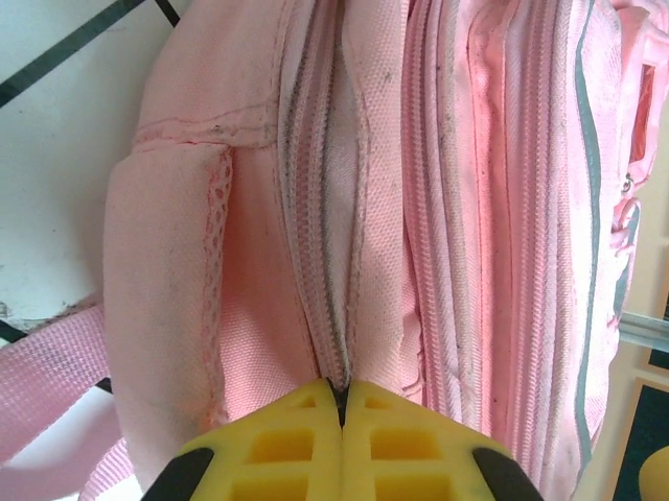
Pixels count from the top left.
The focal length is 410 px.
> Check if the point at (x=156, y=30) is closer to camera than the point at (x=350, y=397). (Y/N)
N
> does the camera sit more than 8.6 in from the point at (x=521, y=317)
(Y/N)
N
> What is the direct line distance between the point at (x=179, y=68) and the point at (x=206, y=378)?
About 3.1 in.
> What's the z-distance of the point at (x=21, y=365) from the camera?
I'd estimate 4.5 in.
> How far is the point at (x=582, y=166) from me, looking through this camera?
Maybe 4.8 in.
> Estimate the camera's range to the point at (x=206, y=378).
Depth: 3.9 in.
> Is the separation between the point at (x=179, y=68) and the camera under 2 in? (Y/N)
N
